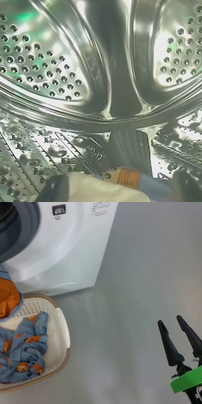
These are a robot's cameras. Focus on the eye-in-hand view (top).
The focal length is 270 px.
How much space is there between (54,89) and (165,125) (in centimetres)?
19.1

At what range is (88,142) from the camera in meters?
0.429

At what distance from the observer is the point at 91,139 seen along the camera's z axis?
43.4 centimetres

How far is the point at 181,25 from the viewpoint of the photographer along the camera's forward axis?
38.3 cm

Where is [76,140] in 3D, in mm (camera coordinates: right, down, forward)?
(-38, 64, 430)

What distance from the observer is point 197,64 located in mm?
403

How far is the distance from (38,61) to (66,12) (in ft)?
0.291

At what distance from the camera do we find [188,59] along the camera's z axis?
1.326ft

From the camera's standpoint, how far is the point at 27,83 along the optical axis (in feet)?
1.429

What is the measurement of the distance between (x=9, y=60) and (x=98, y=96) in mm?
144

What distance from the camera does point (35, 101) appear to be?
44.9 cm

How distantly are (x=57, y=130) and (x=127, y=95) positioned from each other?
12.7 centimetres

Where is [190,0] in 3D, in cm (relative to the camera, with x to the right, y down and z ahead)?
(12.2, -13.6, 36.4)

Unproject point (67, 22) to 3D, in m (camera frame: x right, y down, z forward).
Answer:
(-0.044, -0.105, 0.380)

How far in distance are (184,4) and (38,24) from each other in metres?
0.203

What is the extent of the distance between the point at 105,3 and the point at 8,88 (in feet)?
0.656

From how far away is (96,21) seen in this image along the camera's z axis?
1.218 ft

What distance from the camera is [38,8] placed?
0.376m
